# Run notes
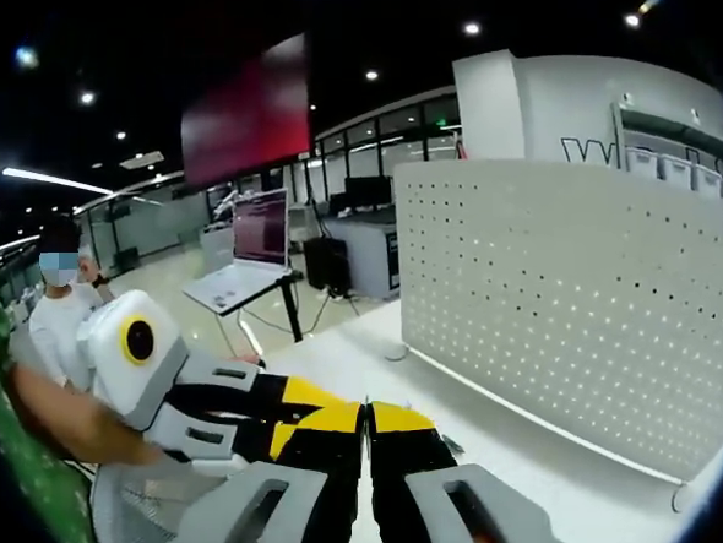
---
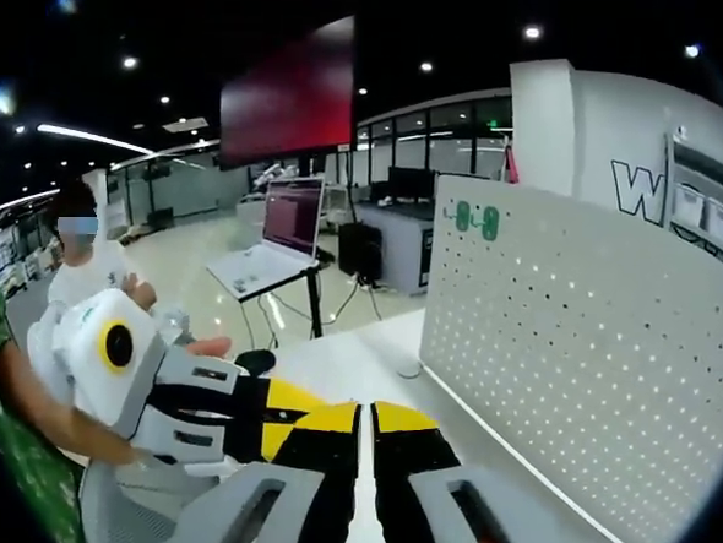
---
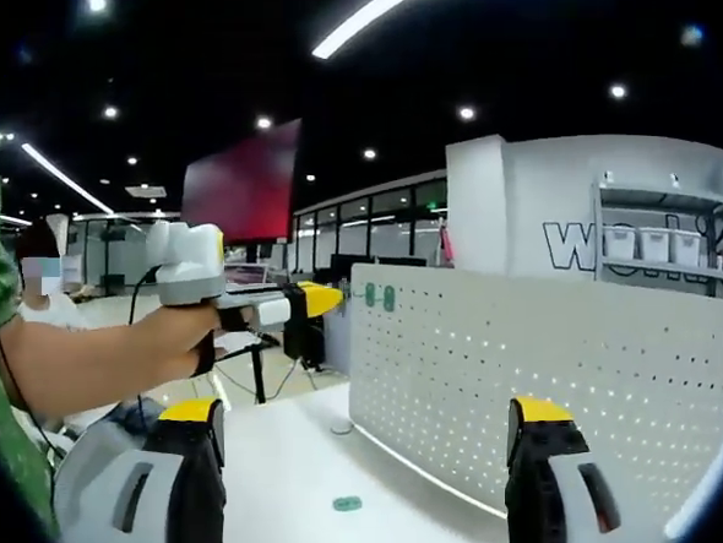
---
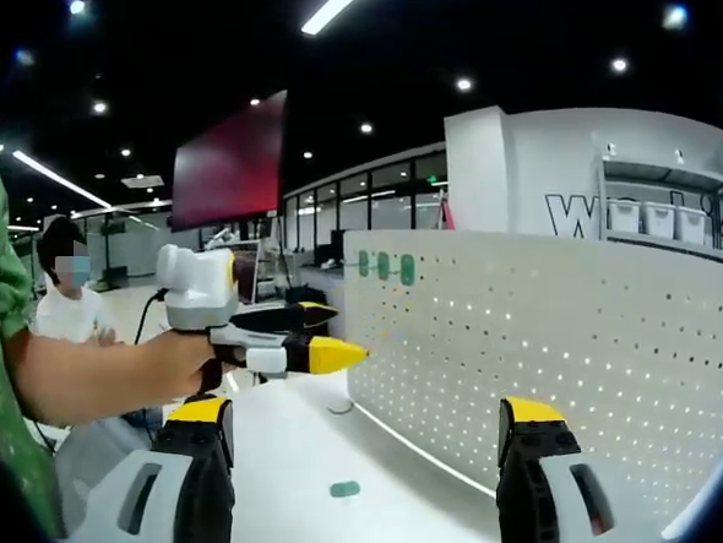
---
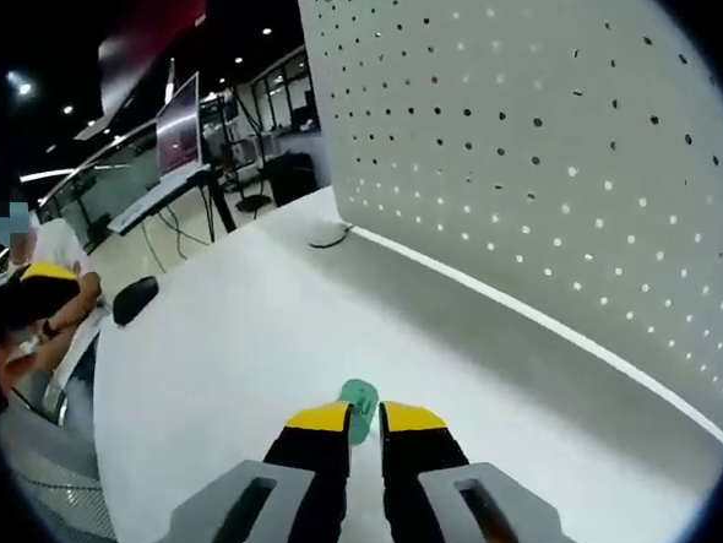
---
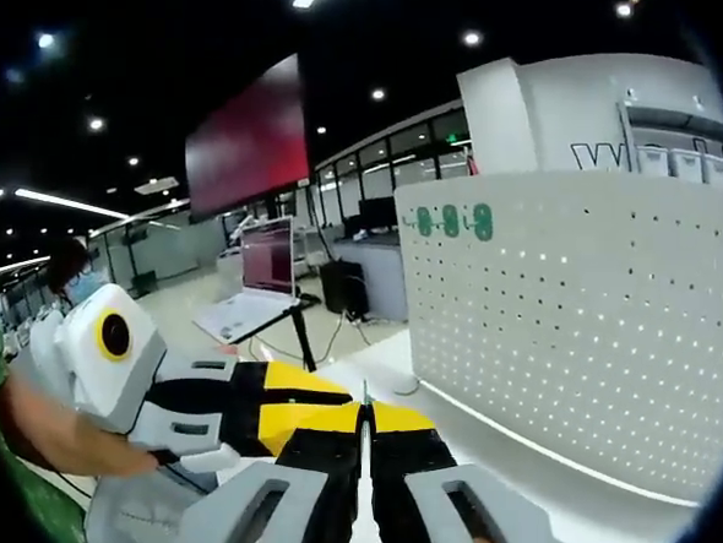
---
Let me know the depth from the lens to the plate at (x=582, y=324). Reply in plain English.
It's about 0.6 feet away.
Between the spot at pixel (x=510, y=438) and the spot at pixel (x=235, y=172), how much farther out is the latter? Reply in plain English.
Around 1.1 feet, I think.
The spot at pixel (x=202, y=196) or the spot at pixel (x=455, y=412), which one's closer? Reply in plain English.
Going with the spot at pixel (x=455, y=412).
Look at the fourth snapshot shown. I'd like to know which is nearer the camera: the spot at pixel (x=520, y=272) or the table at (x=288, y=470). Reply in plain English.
The spot at pixel (x=520, y=272).
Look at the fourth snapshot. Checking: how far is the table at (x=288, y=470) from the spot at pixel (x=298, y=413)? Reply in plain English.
Around 0.5 feet.
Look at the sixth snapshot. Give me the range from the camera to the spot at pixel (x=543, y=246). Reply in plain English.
Around 0.7 feet.
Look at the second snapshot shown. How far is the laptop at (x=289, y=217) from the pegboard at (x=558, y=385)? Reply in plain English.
~2.6 feet
